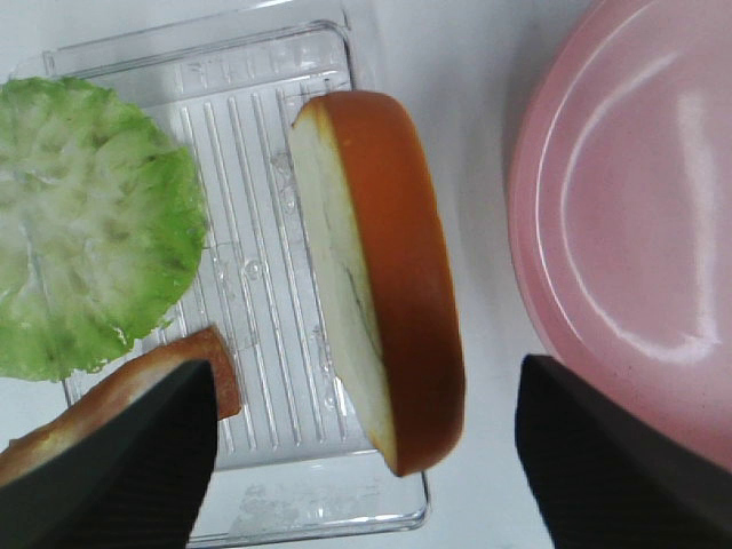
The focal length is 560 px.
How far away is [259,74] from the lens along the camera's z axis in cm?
24.8

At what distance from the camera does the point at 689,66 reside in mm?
225

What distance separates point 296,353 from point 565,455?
0.18 meters

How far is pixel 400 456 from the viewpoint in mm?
130

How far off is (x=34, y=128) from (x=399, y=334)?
0.17m

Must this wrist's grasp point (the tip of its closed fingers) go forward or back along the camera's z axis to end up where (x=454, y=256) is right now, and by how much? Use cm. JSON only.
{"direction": "forward", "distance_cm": 13.0}

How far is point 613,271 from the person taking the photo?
0.782 ft

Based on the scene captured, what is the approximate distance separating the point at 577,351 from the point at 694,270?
0.194 ft

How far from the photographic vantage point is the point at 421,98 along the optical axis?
0.799 ft

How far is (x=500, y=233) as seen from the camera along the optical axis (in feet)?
0.81

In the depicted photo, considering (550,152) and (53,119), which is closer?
(53,119)

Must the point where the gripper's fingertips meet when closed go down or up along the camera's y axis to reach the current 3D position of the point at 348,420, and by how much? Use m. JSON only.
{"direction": "down", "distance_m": 0.048}

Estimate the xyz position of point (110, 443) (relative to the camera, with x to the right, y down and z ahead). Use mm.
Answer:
(-37, 29, 84)

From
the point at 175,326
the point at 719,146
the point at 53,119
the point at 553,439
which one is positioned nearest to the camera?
the point at 553,439

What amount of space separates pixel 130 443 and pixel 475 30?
0.694 ft

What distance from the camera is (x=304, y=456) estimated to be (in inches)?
10.52

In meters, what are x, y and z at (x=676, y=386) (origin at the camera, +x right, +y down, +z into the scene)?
(0.132, 0.058, 0.240)

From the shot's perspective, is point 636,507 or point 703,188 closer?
point 636,507

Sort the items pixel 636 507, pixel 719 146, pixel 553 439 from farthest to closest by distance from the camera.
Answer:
pixel 719 146
pixel 553 439
pixel 636 507

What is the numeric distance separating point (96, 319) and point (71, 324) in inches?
0.43

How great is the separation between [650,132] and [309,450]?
203mm

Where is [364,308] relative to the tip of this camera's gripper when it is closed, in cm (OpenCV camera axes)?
(0.0, -1.9, 0.4)

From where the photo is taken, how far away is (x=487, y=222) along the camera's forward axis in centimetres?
24.7

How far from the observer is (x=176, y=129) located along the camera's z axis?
255 mm

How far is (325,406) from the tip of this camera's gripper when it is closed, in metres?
0.15

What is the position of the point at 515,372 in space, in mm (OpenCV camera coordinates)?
(68, 55, 253)

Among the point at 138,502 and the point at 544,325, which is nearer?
the point at 138,502
